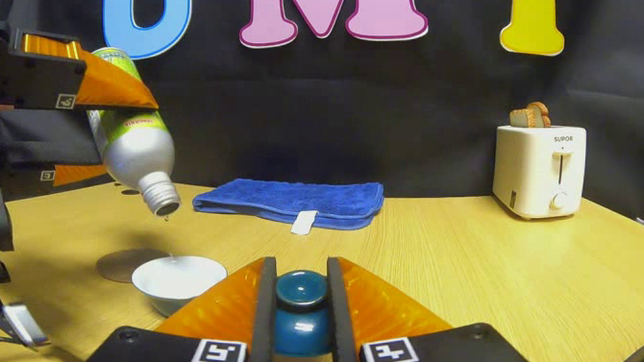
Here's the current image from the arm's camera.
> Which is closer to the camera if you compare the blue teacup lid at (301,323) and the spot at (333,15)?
The blue teacup lid at (301,323).
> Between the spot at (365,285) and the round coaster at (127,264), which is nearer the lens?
The spot at (365,285).
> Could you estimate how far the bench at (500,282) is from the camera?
26.3 centimetres.
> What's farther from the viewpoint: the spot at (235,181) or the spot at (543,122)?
The spot at (235,181).
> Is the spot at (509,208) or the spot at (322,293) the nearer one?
The spot at (322,293).
